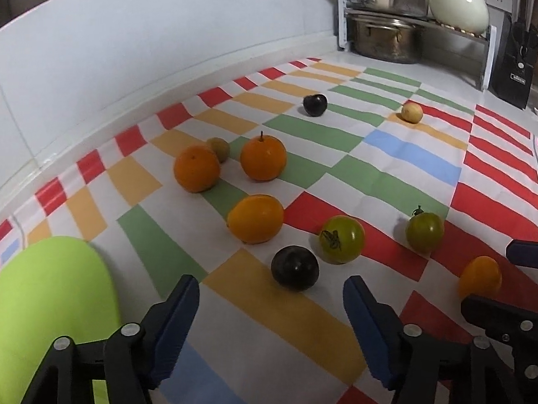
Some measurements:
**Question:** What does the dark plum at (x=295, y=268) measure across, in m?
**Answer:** Approx. 0.028 m.

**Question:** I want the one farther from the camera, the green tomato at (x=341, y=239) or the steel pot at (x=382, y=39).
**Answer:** The steel pot.

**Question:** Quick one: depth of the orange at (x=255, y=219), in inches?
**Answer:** Approx. 6.4 in.

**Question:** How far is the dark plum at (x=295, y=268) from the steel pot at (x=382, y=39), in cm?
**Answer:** Approx. 61.4 cm.

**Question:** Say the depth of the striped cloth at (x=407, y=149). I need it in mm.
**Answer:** Approx. 239 mm.

